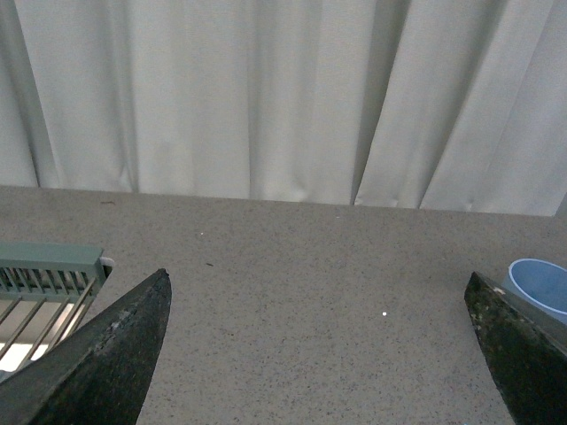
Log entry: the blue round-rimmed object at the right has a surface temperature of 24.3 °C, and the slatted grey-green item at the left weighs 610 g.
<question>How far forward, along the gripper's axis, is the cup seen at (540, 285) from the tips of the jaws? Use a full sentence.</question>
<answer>The cup seen at (540, 285) lies ahead of the gripper tips, along the gripper axis, by 22.4 centimeters.</answer>
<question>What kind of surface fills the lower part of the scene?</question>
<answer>It is a flat, speckled grey-brown surface.</answer>
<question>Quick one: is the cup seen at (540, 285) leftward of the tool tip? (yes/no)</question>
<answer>No.</answer>
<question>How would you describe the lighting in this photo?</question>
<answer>Soft and fairly even</answer>
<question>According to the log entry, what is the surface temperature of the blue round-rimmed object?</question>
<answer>Its surface temperature is 24.3 °C.</answer>
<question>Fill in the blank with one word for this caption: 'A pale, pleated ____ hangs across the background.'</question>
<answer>Curtain</answer>
